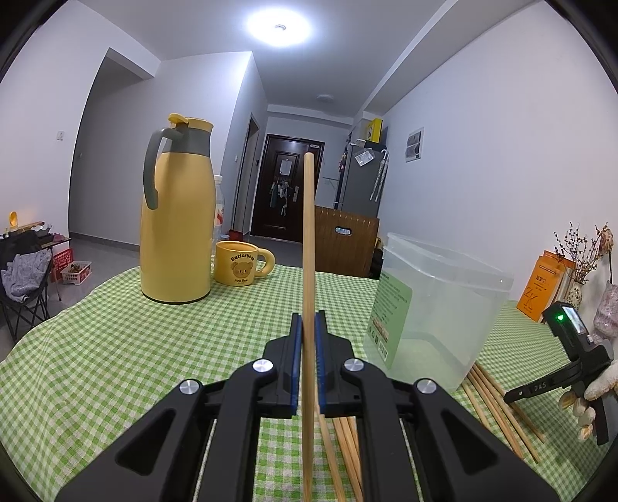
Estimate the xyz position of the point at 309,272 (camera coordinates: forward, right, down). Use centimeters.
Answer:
(13.6, 0.2, 0.7)

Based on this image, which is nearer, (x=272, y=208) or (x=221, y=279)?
(x=221, y=279)

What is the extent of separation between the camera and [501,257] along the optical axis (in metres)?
0.937

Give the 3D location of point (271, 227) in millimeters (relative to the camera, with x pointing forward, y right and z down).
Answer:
(4811, -716, -681)

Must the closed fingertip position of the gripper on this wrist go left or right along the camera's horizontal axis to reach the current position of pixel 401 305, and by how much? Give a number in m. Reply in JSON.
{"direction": "right", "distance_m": 0.103}

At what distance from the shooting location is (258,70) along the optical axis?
2529mm

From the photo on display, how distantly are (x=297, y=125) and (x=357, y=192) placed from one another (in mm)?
2398

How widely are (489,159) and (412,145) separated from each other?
125.1 cm

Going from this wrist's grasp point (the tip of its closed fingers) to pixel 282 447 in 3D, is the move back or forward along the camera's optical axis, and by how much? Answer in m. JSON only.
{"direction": "forward", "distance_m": 0.031}

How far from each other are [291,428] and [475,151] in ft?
5.727

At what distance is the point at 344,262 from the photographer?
52.32 inches

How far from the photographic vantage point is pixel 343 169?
302.6cm

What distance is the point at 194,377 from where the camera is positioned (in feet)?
0.725

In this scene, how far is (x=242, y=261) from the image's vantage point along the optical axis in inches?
18.95

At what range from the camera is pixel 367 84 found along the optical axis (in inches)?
100.03

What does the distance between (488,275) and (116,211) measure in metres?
3.610

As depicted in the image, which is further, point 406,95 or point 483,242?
point 406,95

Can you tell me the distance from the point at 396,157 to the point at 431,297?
9.445 feet

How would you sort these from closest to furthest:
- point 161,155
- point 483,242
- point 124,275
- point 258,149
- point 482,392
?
1. point 482,392
2. point 161,155
3. point 124,275
4. point 483,242
5. point 258,149

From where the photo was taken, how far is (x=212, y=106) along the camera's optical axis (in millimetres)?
2172

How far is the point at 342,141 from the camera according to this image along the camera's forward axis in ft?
14.433

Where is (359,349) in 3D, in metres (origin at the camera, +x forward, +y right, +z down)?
(0.343, 0.080, 0.136)

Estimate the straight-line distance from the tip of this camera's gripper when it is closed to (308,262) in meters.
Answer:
0.035

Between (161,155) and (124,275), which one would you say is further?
(124,275)

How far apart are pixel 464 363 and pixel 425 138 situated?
2282mm

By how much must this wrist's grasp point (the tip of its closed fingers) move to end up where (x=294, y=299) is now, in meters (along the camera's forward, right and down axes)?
(0.351, -0.025, 0.045)

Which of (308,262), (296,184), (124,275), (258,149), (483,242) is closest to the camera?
(308,262)
